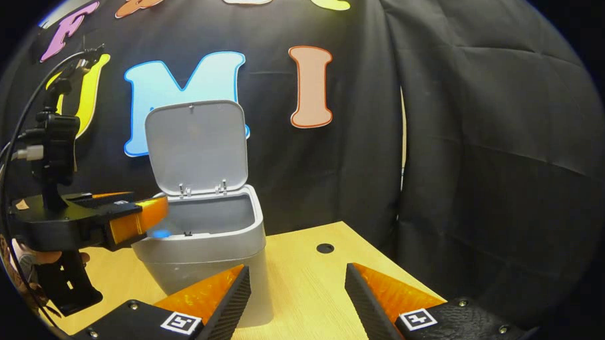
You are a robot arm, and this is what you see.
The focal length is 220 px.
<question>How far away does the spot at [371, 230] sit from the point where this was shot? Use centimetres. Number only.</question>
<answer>86.6</answer>
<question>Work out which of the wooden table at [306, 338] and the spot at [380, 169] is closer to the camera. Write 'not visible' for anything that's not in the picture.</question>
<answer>wooden table at [306, 338]</answer>
